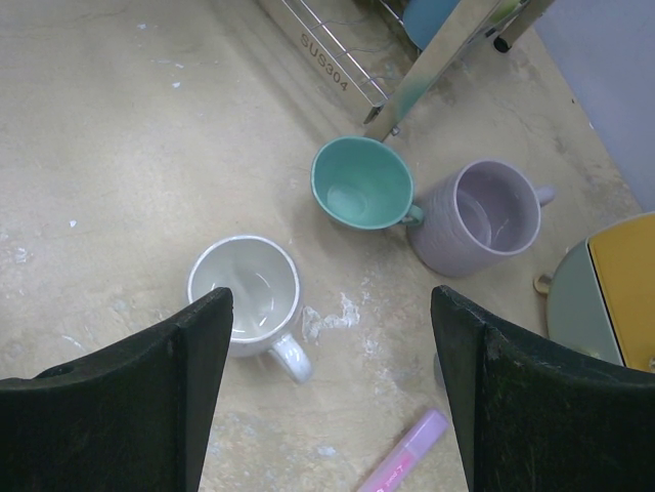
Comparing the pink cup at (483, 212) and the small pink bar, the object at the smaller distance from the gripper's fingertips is the small pink bar.
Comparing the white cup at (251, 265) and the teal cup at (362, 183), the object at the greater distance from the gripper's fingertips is the teal cup.
